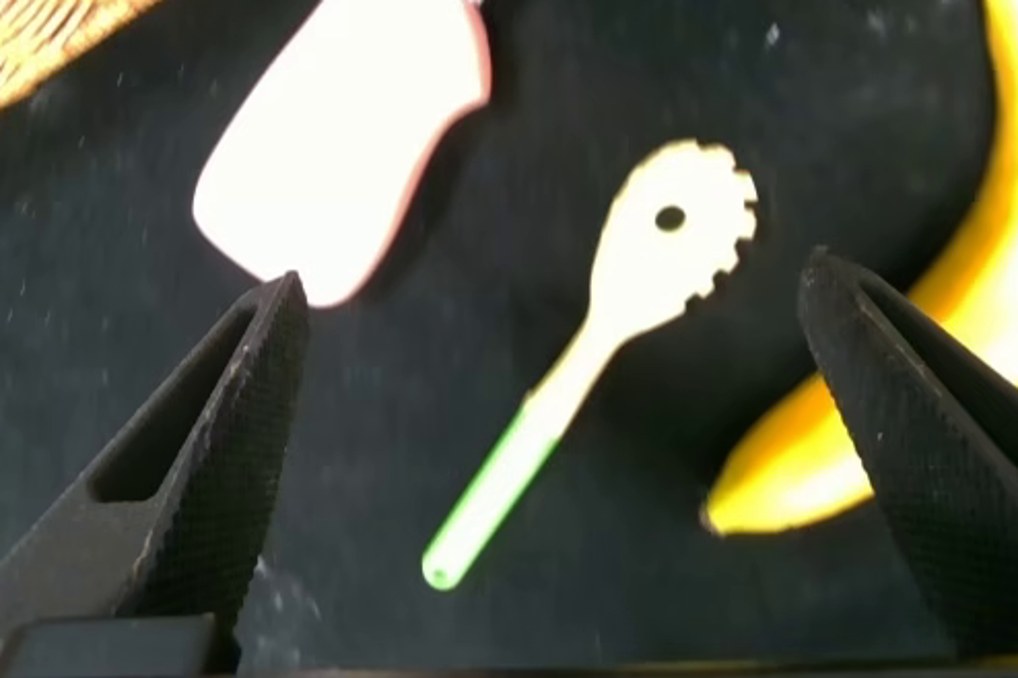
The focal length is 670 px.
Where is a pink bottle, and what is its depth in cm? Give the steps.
Location: (378, 75)
Endpoints: (285, 48), (433, 145)
Size in the image = √((433 − 285)² + (145 − 48)²) = 177 px
Real size ≈ 4.6 cm
Distance from the camera = focal length × real size / size in the image = 670 × 4.6 / 177 = 17.4 cm
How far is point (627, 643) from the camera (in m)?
0.24
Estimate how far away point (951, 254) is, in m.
0.19
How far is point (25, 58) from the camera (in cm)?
19.2
